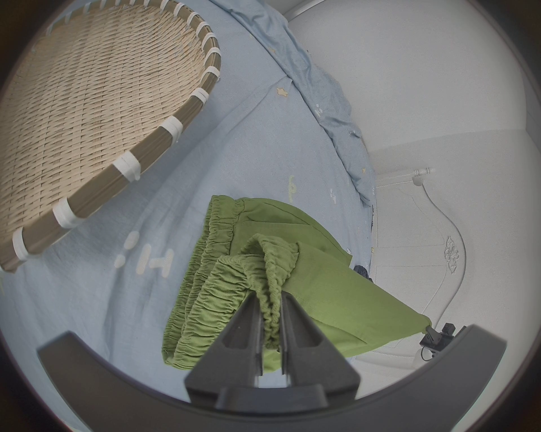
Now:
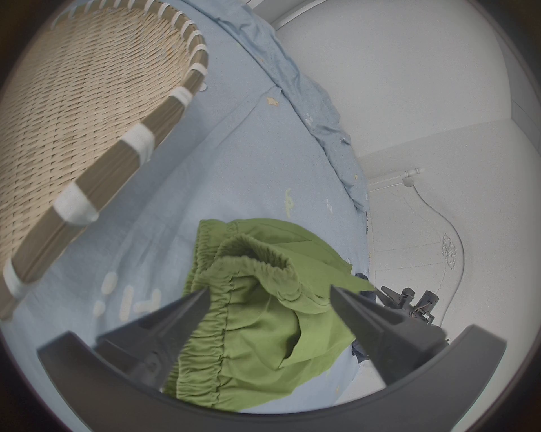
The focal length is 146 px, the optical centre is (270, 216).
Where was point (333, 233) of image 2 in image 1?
[335, 222]
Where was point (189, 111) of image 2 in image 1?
[205, 105]
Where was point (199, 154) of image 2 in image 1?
[211, 139]
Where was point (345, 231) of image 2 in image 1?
[347, 222]
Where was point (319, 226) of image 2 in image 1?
[321, 213]
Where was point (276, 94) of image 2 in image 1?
[286, 84]
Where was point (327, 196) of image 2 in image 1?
[332, 186]
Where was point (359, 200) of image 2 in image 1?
[365, 194]
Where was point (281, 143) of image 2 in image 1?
[288, 132]
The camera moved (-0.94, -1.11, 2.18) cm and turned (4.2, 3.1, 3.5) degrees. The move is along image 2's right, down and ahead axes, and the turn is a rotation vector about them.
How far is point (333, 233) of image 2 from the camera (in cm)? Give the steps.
In image 1: (335, 222)
Lens distortion: small
With the camera's turn undone = (335, 222) rotated by (-4.2, -3.1, -3.5) degrees = (327, 229)
Parallax in x = 327 − 333 = -6 px, too small to triangulate
Depth ≈ 38.4 cm
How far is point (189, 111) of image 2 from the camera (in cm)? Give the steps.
In image 1: (205, 105)
Lens distortion: too large to triangulate
Depth ≈ 13.0 cm
